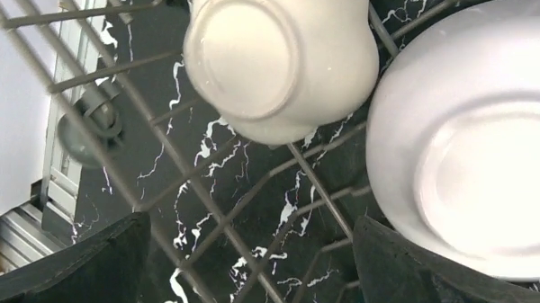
Prompt: Do I correct left or right to get aligned with the white rounded dish located at (283, 57)?
Response: right

Prompt: Q: how far are the fingertips from the dish rack located at (385, 41)? (in cm)
Response: 10.4

Prompt: How far forward of the tool tip is the white rounded dish located at (283, 57), along the tool axis? (in cm)
Response: 5.2

